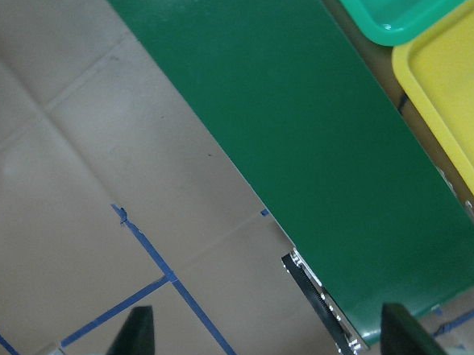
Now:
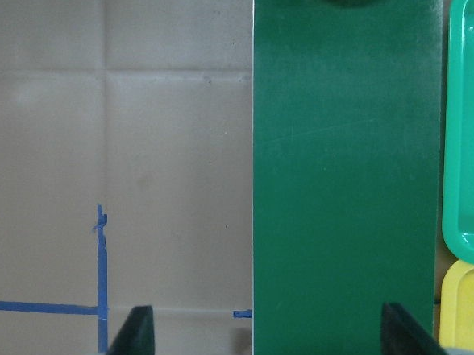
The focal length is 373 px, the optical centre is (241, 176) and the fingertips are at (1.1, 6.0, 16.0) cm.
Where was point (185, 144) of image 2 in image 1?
[136, 117]
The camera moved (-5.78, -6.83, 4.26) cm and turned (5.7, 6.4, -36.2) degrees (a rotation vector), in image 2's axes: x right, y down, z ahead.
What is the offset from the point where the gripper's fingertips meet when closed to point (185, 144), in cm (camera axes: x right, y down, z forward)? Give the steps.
Match in image 1: (136, 117)
Lens distortion: small
With the camera's turn undone = (136, 117) rotated by (-5.7, -6.4, 36.2) degrees = (140, 87)
Shift in y = 87 − 144 = -57 px
Pixels from centre = 87 − 176 = -89 px
Depth = (focal length × move down − pixels from centre × move ahead) ÷ shift = (373 × (-6.83) − (-89) × 4.26) ÷ (-57) = (-2547.59 − (-379.14)) ÷ (-57) = -2168.45 ÷ (-57) = 38.0 cm
Right of the camera = (x − centre x) × depth ÷ focal length = (185 − 241) × 38.0 ÷ 373 = -5.7 cm
Down from the camera = (y − centre y) × depth ÷ focal length = (144 − 176) × 38.0 ÷ 373 = -3.3 cm
From the fingertips = (right, down, depth) − fingertips = (-5.7, -3.3, 38.0) − (1.1, 6.0, 16.0) = (-6.8, -9.3, 22.0) cm
Is that point where the fingertips would close? no
